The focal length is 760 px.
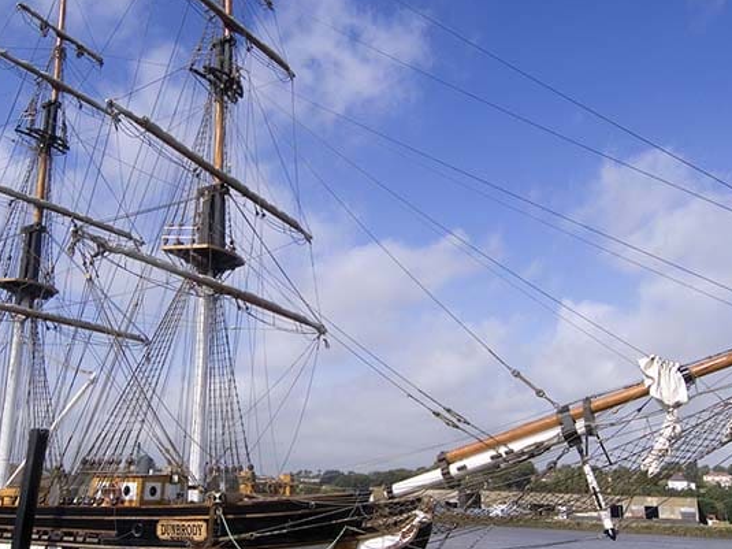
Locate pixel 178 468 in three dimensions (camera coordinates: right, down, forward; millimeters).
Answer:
(-5140, 5326, 20628)

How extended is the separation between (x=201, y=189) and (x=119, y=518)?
10.8 metres

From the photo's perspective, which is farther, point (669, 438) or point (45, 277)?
point (45, 277)

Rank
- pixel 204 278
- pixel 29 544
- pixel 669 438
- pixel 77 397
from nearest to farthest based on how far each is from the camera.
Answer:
pixel 669 438
pixel 29 544
pixel 204 278
pixel 77 397

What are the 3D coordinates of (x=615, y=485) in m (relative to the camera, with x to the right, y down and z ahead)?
(4.49, 3.81, 13.95)

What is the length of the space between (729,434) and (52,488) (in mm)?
20475

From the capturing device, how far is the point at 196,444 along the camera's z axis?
811 inches

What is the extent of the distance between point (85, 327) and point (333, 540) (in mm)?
21049

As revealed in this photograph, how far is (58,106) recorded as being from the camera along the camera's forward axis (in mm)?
36098

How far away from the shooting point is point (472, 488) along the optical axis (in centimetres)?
1565

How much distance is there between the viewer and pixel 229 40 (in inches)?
1054

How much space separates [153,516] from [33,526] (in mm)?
4129

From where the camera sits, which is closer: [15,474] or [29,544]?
[29,544]

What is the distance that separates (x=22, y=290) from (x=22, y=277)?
69cm

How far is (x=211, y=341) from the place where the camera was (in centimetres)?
2260

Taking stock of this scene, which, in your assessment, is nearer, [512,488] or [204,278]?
[512,488]

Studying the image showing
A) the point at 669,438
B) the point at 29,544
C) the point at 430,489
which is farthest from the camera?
the point at 29,544

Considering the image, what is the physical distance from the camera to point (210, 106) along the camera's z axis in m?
26.4

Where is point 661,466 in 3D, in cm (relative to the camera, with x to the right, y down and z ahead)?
(517, 336, 1357)

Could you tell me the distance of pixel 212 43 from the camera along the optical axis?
2648 centimetres

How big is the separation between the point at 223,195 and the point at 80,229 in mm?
4679

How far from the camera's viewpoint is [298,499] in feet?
58.5

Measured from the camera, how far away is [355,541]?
17.9m
